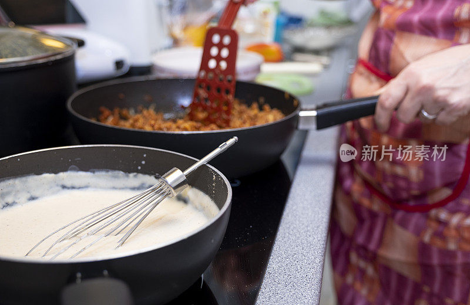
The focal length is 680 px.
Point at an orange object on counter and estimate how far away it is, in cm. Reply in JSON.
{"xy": [268, 51], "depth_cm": 139.7}
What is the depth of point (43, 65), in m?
0.772
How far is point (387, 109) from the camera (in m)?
0.784
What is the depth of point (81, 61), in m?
1.017
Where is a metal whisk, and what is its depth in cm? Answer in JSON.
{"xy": [127, 209], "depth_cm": 64.4}
